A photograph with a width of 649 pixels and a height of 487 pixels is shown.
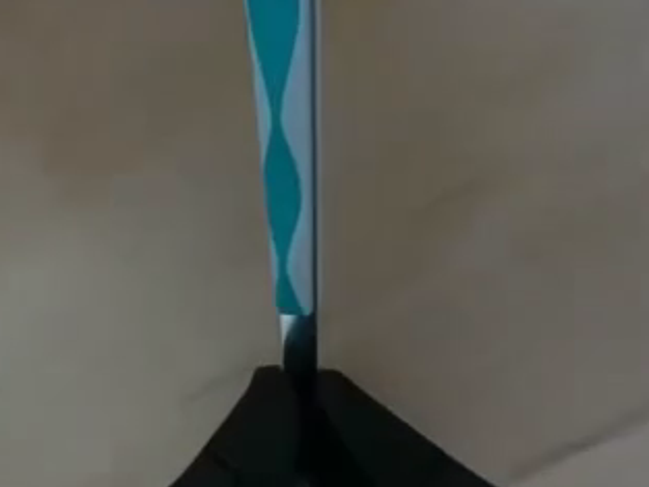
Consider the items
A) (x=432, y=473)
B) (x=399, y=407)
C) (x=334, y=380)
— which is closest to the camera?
(x=432, y=473)

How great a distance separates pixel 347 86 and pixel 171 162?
0.098ft

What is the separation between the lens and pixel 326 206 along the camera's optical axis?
0.110m

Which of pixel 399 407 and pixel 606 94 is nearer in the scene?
pixel 606 94

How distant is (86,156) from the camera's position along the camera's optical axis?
10.5 centimetres

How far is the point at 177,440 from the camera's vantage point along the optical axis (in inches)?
4.99

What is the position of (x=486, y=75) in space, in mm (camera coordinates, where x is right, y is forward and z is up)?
(23, 103, 24)

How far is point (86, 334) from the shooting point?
118 millimetres

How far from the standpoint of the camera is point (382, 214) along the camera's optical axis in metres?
0.111

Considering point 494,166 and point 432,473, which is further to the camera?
point 494,166

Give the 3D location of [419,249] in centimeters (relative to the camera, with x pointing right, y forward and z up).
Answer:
(1.5, 11.3, -0.1)

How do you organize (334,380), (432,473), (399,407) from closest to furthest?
1. (432,473)
2. (334,380)
3. (399,407)

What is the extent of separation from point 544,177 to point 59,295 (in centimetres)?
8.3

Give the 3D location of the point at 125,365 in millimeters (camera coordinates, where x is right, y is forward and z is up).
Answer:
(-37, 120, -23)

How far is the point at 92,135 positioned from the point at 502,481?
9.9cm

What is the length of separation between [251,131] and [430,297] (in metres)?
0.041

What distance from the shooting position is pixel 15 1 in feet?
0.316

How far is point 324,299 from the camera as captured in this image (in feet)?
0.381

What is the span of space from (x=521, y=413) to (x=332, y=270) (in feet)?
0.149

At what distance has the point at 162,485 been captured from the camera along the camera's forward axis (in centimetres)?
13.1

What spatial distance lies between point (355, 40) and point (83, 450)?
0.092 meters

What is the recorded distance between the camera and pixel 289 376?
10.1 cm
